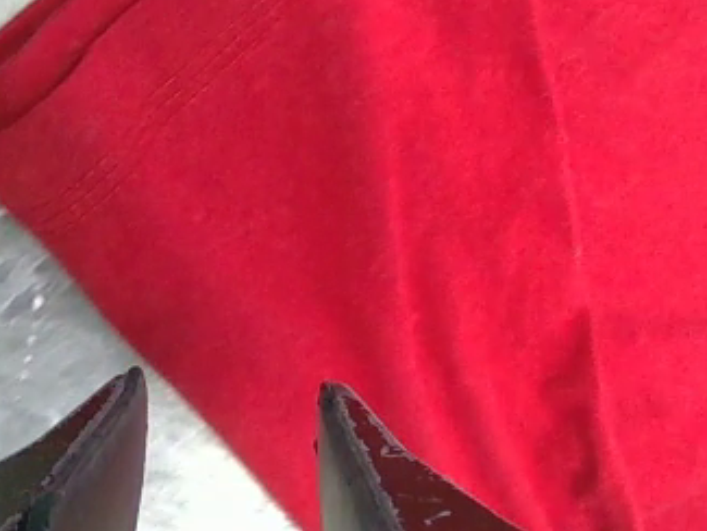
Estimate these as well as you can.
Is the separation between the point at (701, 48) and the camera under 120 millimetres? No.
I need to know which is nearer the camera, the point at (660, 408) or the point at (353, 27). The point at (353, 27).
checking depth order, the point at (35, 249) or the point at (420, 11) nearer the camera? The point at (35, 249).
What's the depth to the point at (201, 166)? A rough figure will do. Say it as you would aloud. One hundred eighty-seven millimetres.
